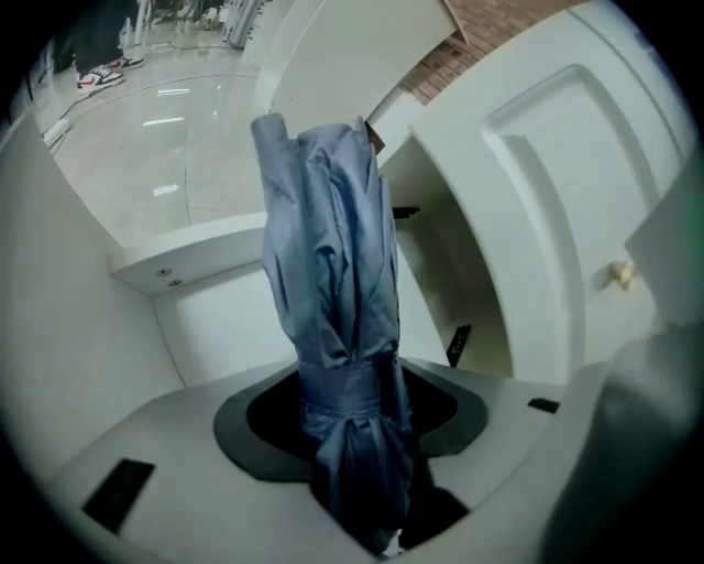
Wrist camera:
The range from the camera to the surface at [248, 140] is 36 cm.
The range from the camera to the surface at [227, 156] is 32 cm.
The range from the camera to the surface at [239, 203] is 32 cm.
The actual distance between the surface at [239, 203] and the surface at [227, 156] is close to 17 cm.
